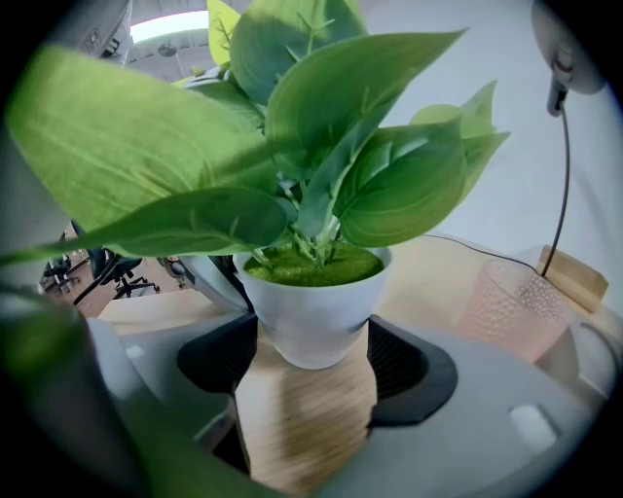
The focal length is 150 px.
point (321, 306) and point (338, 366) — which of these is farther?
point (338, 366)

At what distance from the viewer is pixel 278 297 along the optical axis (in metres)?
0.078

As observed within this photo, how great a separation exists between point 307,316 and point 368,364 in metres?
0.086

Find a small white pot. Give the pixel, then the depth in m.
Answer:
[316, 312], 0.078 m

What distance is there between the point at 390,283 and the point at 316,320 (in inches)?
7.44

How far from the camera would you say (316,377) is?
0.097 m

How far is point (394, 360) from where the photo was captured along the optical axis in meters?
0.067

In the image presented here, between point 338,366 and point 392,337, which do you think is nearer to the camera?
point 392,337

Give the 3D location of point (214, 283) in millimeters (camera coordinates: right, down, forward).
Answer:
(-69, 26, 91)

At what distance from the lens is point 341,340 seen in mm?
97

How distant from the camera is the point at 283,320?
86 millimetres

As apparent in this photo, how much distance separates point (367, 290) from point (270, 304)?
59mm

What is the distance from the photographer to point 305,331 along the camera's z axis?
0.285 feet

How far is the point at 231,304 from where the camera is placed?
0.096 m

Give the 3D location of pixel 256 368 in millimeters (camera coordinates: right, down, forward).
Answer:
(-49, 107, 103)

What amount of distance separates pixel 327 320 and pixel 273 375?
0.077 meters

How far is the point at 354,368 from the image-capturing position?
0.335ft

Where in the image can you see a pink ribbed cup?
(505,305)
